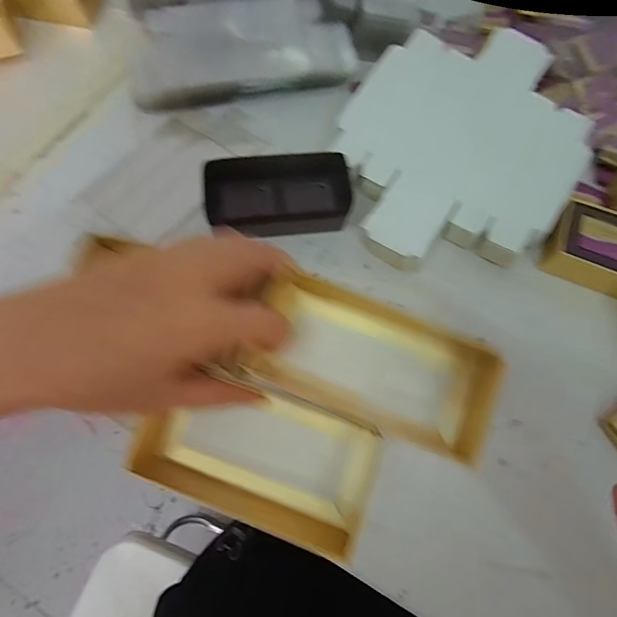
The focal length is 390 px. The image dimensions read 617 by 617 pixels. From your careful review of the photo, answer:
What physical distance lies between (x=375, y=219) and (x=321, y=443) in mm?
186

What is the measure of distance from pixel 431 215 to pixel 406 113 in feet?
0.319

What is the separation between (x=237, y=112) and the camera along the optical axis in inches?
14.62

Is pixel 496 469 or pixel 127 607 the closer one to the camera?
pixel 496 469

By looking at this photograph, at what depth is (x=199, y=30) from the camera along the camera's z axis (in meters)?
0.352

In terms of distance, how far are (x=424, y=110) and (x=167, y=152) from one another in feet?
0.761

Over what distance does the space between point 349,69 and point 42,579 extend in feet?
3.704

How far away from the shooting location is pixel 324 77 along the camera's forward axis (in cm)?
37.3

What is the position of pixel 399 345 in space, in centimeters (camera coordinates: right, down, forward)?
(5.1, 2.1, 22.0)

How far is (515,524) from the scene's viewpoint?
253 mm

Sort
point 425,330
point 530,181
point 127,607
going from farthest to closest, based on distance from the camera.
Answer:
point 127,607
point 530,181
point 425,330

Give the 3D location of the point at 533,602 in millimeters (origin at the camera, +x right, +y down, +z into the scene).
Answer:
(137, 178, 238)

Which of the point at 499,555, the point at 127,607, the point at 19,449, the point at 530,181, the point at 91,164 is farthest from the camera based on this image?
the point at 19,449

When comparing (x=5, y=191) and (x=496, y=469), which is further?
(x=5, y=191)

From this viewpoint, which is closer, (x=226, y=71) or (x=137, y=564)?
(x=226, y=71)

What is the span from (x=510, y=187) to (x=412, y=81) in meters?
0.127

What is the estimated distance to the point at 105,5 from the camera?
40.9 cm

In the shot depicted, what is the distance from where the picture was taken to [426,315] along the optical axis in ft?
1.026

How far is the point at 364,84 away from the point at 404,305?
0.197 m

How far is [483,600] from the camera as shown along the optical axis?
0.243 metres

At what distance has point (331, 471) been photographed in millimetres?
208

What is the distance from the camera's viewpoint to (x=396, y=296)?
0.316 metres

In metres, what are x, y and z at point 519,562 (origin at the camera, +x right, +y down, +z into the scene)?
(0.132, 0.159, 0.245)
